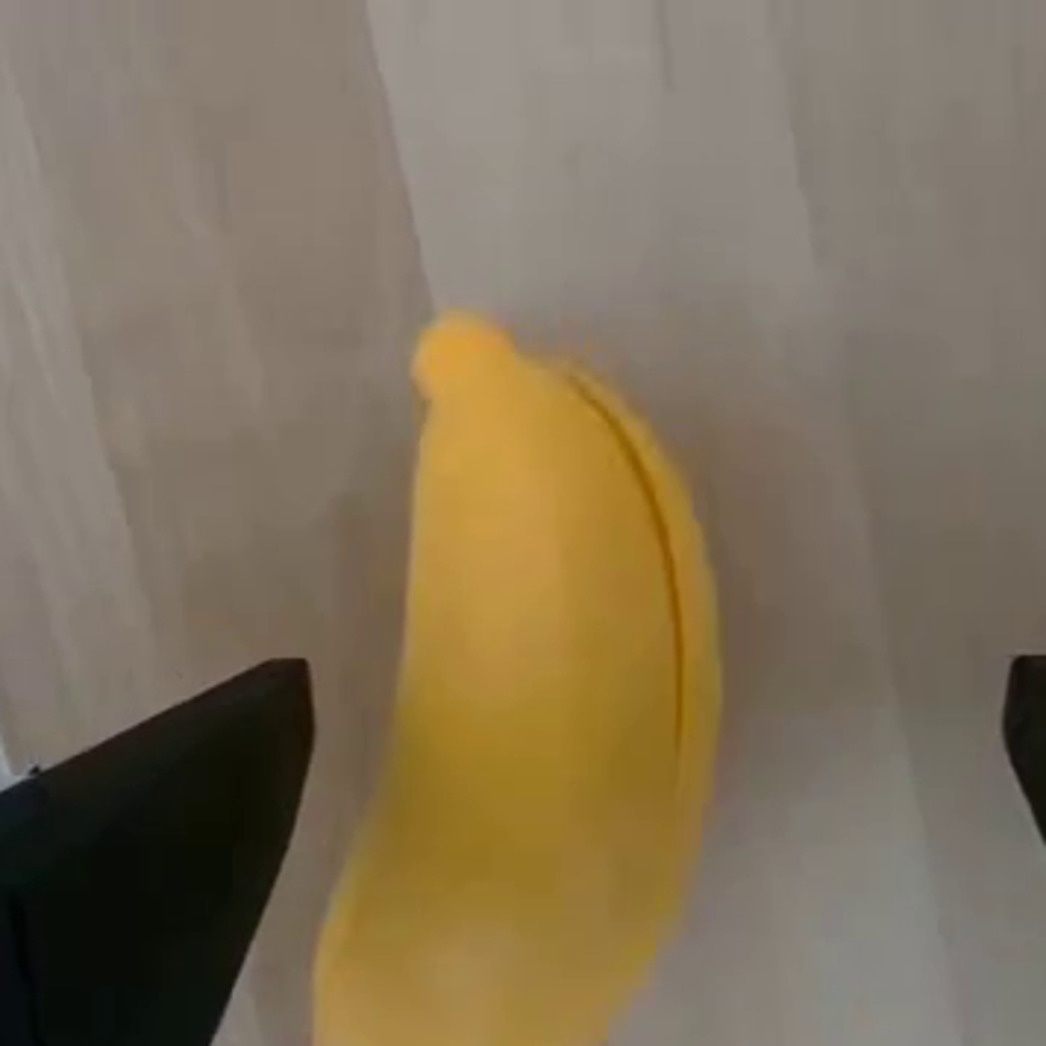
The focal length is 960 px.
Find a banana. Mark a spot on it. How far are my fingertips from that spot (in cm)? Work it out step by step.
Where the fingertips would meet: pixel (657, 695), depth ≈ 10.9 cm
Banana: pixel (518, 868), depth ≈ 9.6 cm
Forward = object depth - fingertip depth = 9.6 - 10.9 = -1.3 cm
Right of the fingertips ≈ -1.5 cm
Down from the fingertips ≈ 1.5 cm
Total distance = sqrt(forward^2 + right^2 + down^2) = sqrt((-1.3)^2 + (-1.5)^2 + 1.5^2) = 2.5 cm
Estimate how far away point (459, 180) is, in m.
0.12
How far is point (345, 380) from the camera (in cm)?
12.3
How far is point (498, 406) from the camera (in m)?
0.10
